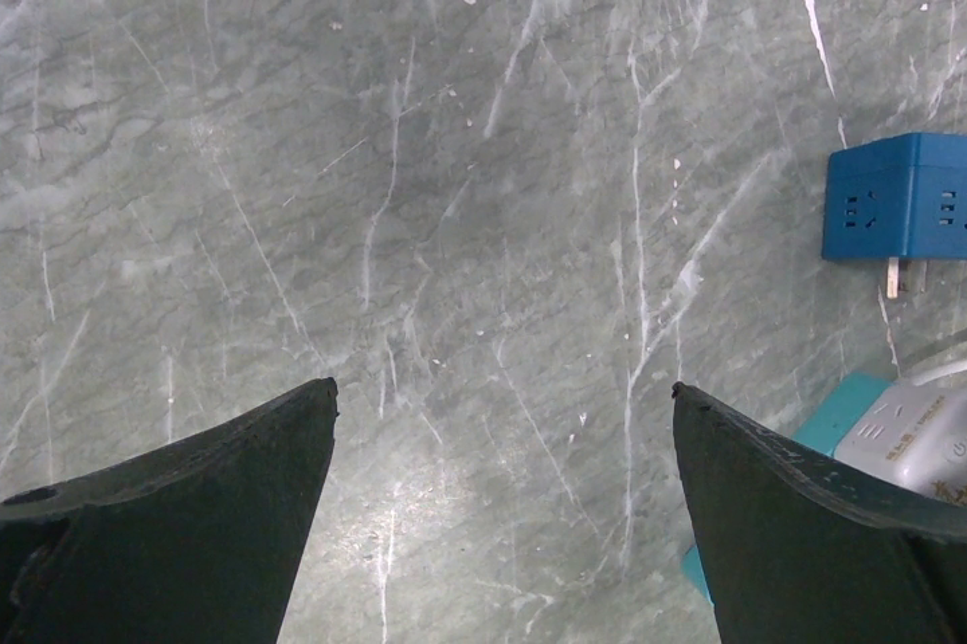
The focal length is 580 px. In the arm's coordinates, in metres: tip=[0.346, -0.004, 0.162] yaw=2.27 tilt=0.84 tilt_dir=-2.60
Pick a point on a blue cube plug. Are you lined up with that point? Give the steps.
Blue cube plug: at (917, 188)
Going straight down, the gripper lands at: (462, 341)
Offset right in the image: about 0.208 m
Offset up in the image: about 0.077 m
Image right, in the arm's axes = (cos(yaw), sin(yaw)) = (cos(2.27), sin(2.27)) = (-0.644, 0.765)
Image up, in the arm's axes = (-sin(yaw), cos(yaw)) = (-0.765, -0.644)
Move = offset right * image right + offset up * image up = 0.208 * (-0.644, 0.765) + 0.077 * (-0.765, -0.644) = (-0.193, 0.110) m
Goal = tip + move = (0.346, -0.004) + (-0.193, 0.110) = (0.153, 0.106) m
Distance to move = sqrt((-0.193)^2 + 0.110^2) = 0.222 m
Lined up (within 0.02 m)? 0.222 >= 0.02, so no
